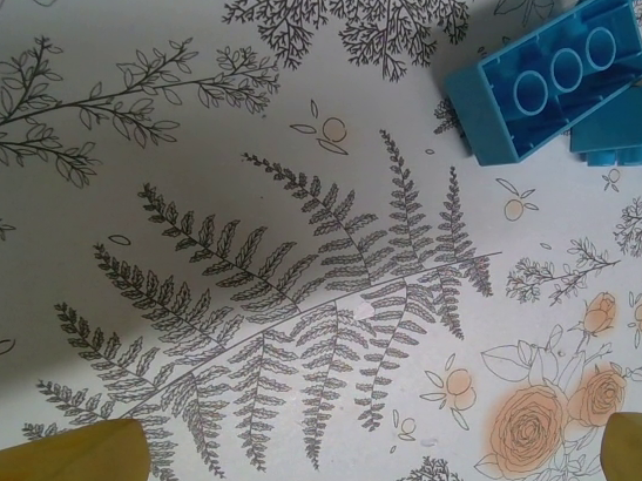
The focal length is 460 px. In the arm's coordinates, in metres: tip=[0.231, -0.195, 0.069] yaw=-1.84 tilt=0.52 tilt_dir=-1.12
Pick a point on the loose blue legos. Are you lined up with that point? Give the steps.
Loose blue legos: pixel (549, 86)
Going straight down, the gripper lands at: (302, 359)
Error right in the picture ≈ 0.076 m
Error up in the picture ≈ 0.084 m
Picture right, in the arm's axes = (cos(yaw), sin(yaw)) = (cos(-1.84), sin(-1.84)) = (-0.266, -0.964)
Picture up, in the arm's axes = (-sin(yaw), cos(yaw)) = (0.964, -0.266)
Move = error right × picture right + error up × picture up = 0.076 × (-0.266, -0.964) + 0.084 × (0.964, -0.266) = (0.061, -0.096) m
Target = tip + move = (0.231, -0.195) + (0.061, -0.096) = (0.292, -0.291) m
Length of the move = √(0.061² + (-0.096)²) = 0.114 m
Lined up (within 0.02 m)? 0.114 ≥ 0.02, so no
